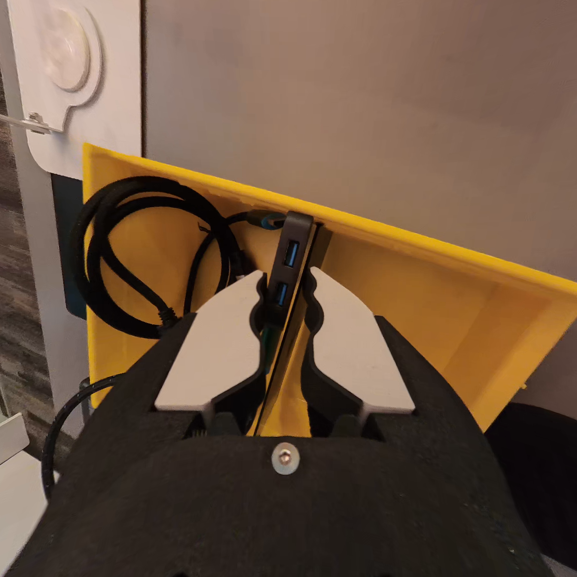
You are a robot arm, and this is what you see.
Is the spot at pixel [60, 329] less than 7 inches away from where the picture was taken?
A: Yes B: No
B
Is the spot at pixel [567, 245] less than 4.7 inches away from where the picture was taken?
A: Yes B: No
B
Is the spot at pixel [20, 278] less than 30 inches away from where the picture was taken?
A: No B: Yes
A
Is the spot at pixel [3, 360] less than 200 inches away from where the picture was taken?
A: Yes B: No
A
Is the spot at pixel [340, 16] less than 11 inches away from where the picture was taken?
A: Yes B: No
A
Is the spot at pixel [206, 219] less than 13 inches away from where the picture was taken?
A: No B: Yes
B
